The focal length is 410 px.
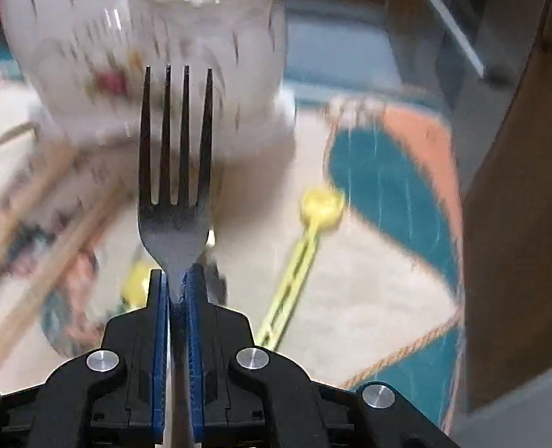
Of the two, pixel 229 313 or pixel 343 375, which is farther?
pixel 343 375

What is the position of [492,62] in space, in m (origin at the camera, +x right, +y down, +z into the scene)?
(0.407, -0.266, 0.616)

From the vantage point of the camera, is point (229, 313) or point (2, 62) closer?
point (229, 313)

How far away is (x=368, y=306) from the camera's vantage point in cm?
20.1

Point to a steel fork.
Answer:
(176, 225)

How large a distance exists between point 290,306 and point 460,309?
0.322 feet

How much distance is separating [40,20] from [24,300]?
150 mm

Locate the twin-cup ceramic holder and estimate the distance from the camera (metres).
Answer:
(139, 37), 0.182 metres

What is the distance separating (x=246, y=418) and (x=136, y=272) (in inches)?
5.70

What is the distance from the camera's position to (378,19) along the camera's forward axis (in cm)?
148.5

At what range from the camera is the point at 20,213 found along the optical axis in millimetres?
214

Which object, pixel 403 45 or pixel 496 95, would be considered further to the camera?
pixel 403 45

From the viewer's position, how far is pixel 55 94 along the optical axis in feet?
0.673

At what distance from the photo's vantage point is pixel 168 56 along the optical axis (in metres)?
0.183

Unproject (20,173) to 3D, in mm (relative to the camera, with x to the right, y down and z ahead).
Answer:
(-172, -32, 235)

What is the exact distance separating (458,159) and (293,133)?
62.8cm

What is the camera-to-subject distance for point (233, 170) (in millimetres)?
254

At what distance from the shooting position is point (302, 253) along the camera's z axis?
0.712 feet

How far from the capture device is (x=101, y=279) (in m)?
0.196
